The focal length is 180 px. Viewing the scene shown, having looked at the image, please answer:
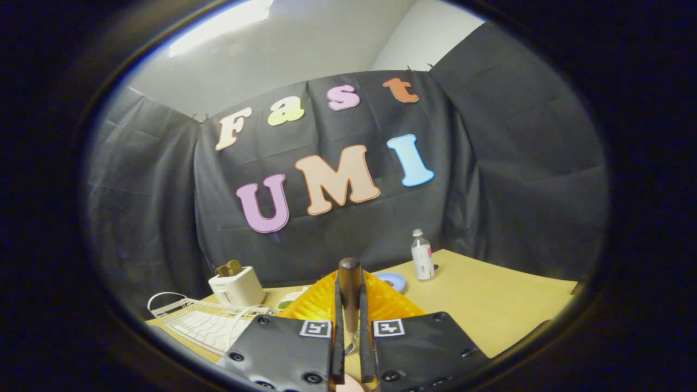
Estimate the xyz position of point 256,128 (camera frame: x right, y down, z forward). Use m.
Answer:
(-0.599, -0.529, 0.900)

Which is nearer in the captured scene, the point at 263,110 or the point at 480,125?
the point at 480,125

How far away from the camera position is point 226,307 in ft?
1.190

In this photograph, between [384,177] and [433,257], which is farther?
[384,177]

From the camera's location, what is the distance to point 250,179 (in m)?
0.864

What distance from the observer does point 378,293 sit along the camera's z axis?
10.1 centimetres

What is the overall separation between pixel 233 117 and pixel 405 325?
1.436 metres

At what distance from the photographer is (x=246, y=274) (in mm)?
502

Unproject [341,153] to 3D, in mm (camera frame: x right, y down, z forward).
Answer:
(-59, -287, 874)

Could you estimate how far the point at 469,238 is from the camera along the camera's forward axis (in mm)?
783

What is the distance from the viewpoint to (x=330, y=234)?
838mm

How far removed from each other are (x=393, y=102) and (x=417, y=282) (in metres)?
1.080

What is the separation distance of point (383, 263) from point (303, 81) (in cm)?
141.0

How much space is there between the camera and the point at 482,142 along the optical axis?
740mm

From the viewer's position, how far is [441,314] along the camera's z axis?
62 mm

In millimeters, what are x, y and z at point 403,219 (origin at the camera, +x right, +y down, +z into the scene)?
(245, 92, 830)

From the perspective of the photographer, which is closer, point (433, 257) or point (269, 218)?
point (433, 257)

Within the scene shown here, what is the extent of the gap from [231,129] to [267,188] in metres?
0.608

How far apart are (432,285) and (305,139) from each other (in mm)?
951

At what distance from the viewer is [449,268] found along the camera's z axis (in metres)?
0.532

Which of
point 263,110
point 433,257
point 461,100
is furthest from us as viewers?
point 263,110

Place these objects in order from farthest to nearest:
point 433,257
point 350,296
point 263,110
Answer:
point 263,110 → point 433,257 → point 350,296

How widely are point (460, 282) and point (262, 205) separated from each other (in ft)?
3.101
